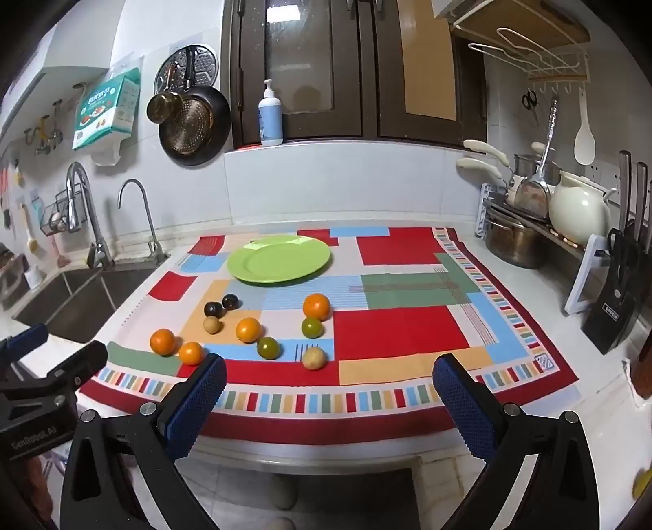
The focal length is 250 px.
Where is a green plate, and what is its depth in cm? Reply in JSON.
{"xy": [275, 258], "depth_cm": 54.0}
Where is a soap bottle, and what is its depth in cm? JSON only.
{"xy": [270, 124], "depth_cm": 53.3}
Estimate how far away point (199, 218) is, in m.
0.649
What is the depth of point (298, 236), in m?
0.605
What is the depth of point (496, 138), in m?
0.530
